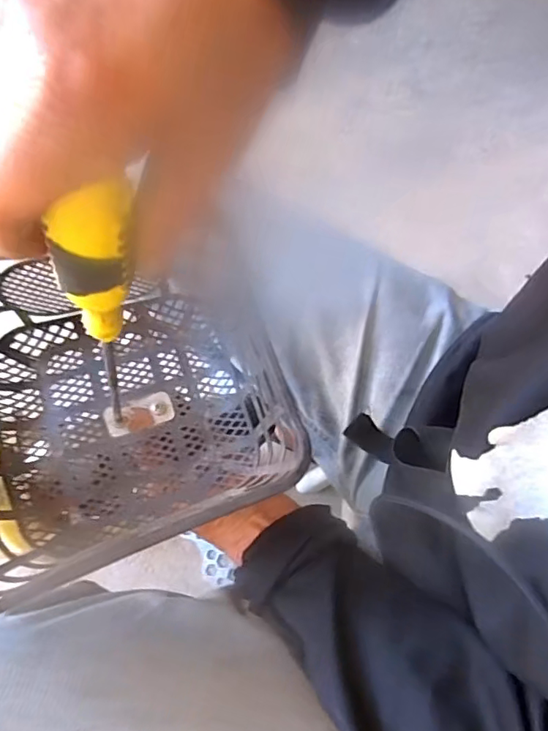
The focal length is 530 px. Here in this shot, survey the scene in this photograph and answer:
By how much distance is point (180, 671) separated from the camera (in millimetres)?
304

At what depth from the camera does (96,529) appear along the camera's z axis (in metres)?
0.354

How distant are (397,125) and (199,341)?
95.2cm

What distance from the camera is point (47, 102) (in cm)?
12.6

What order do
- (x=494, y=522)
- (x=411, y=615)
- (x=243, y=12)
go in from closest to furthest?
(x=243, y=12) → (x=494, y=522) → (x=411, y=615)

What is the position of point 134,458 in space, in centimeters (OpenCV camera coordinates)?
(-10.0, 6.7, 37.9)

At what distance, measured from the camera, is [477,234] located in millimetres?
1013

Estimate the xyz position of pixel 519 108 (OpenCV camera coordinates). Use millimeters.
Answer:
(543, -569, 1170)

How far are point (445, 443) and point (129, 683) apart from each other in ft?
0.762

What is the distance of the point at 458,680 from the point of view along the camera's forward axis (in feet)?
0.921

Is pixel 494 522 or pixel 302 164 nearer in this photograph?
pixel 494 522

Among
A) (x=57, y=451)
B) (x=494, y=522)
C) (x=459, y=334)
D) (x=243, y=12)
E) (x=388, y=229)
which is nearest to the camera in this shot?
(x=243, y=12)

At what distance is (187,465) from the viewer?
0.384m

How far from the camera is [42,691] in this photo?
0.918 ft

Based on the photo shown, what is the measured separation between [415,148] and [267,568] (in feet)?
3.317

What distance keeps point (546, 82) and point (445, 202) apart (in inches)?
16.57

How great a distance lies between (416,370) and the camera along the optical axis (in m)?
0.440

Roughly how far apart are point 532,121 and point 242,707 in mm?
1267

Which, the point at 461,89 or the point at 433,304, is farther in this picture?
the point at 461,89

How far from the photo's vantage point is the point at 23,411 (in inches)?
14.74

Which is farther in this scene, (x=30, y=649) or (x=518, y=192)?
(x=518, y=192)

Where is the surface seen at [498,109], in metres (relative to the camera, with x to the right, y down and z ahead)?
(0.498, -0.567, 1.170)

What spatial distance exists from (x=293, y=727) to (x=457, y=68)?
1344mm
